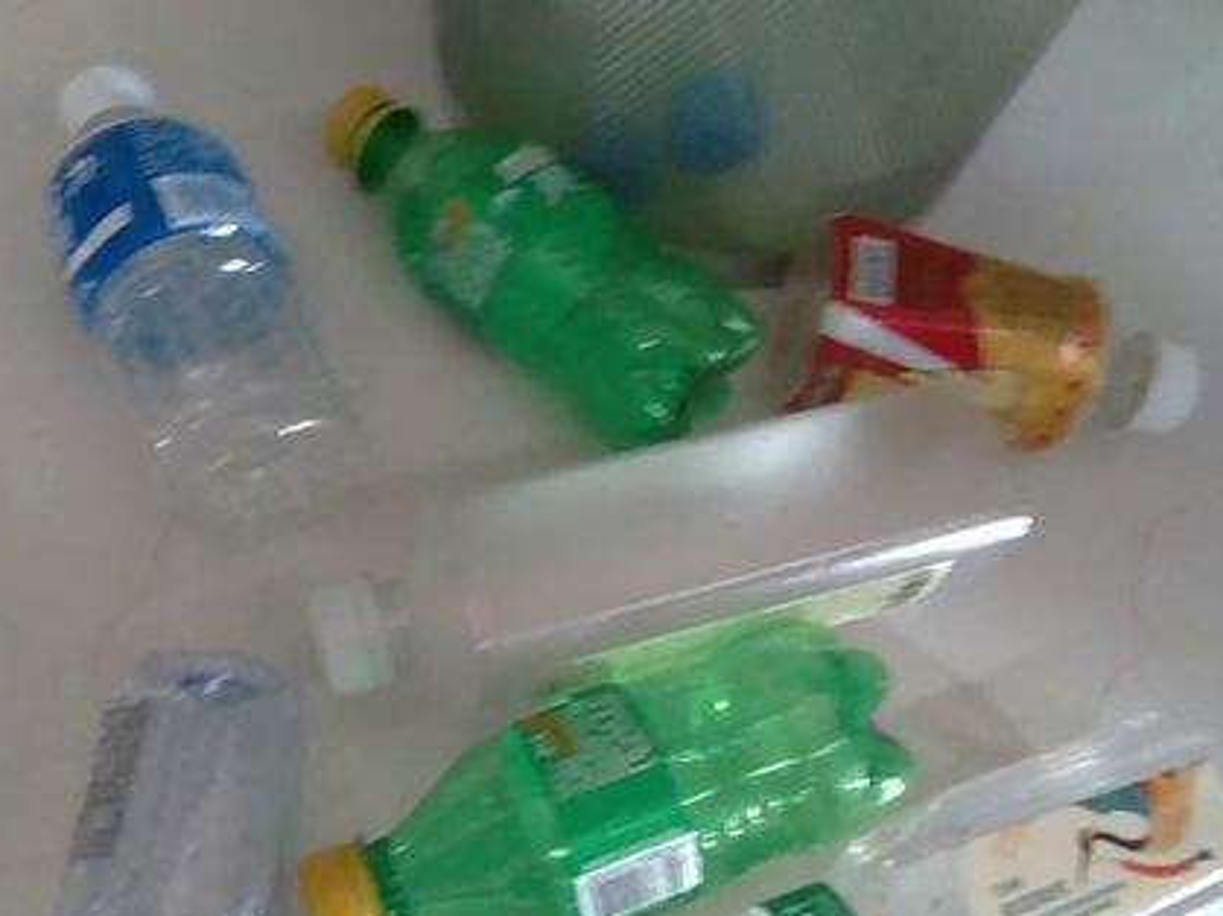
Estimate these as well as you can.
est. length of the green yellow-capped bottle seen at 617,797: 140 mm
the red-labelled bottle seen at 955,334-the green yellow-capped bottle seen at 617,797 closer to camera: the green yellow-capped bottle
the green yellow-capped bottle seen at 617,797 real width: 59 mm
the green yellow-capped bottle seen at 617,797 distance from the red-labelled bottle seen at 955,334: 182 mm
